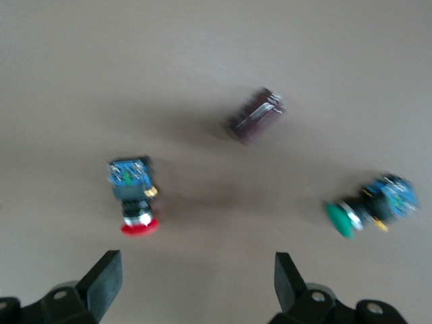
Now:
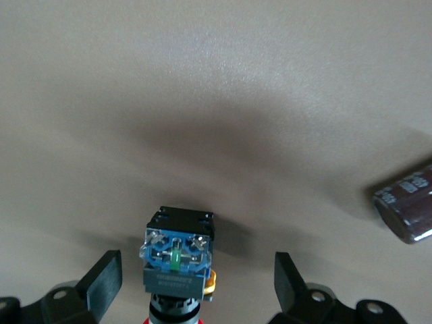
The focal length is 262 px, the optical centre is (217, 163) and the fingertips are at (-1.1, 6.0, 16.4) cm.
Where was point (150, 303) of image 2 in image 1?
[122, 209]
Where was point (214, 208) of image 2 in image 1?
[148, 153]
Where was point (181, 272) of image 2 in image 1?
[132, 185]
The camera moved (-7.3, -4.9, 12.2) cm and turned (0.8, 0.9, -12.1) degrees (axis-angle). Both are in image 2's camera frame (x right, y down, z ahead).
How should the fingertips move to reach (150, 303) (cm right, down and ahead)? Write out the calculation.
Match in image 1: (122, 209)
Lens distortion: small
With the camera's turn undone = (122, 209) rotated by (-0.8, -0.9, 12.1) degrees = (109, 191)
Shift in y = 191 − 303 = -112 px
Pixels from centre = 191 − 163 = 28 px
Depth = (focal length × move down − pixels from centre × move ahead) / shift = (262 × (-4.9) − 28 × 12.2) / (-112) = (-1283.8 − 341.6) / (-112) = -1625.4 / (-112) = 14.5 cm
Right of the camera ≈ -3.7 cm
Down from the camera ≈ 7.9 cm
From the fingertips = (right, down, depth) − fingertips = (-3.7, 7.9, 14.5) − (-1.1, 6.0, 16.4) = (-2.6, 1.9, -1.9) cm
Between the fingers? maybe
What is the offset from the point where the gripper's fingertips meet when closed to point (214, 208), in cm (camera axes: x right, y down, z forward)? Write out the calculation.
Match in image 1: (148, 153)
Lens distortion: small
With the camera's turn undone = (148, 153) rotated by (-0.8, -0.9, 12.1) degrees = (147, 142)
Shift in x = 147 − 214 = -67 px
Pixels from centre = 147 − 217 = -70 px
Depth = (focal length × move right − pixels from centre × move ahead) / shift = (262 × (-7.3) − (-70) × 12.2) / (-67) = (-1912.6 − (-854)) / (-67) = -1058.6 / (-67) = 15.8 cm
Right of the camera = (x − centre x) × depth / focal length = (214 − 217) × 15.8 / 262 = -0.2 cm
Down from the camera = (y − centre y) × depth / focal length = (208 − 163) × 15.8 / 262 = 2.7 cm
From the fingertips = (right, down, depth) − fingertips = (-0.2, 2.7, 15.8) − (-1.1, 6.0, 16.4) = (0.9, -3.3, -0.6) cm
Between the fingers? no
